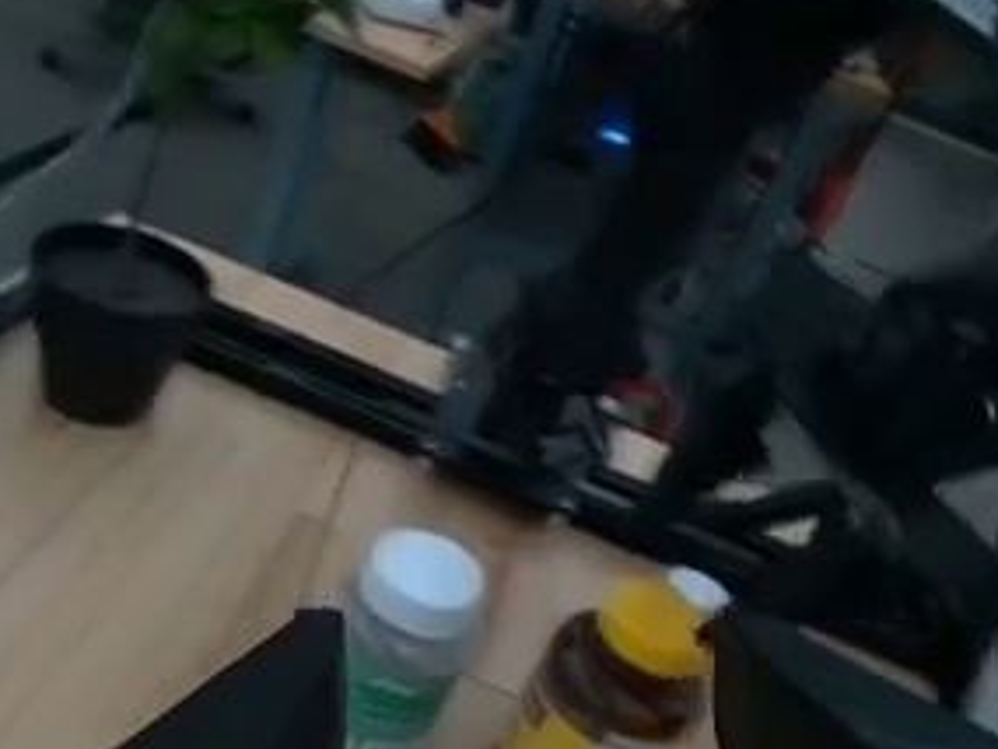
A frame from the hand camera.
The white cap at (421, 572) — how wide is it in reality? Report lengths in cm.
Something like 4.9 cm.

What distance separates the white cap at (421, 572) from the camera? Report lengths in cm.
47.4 cm.

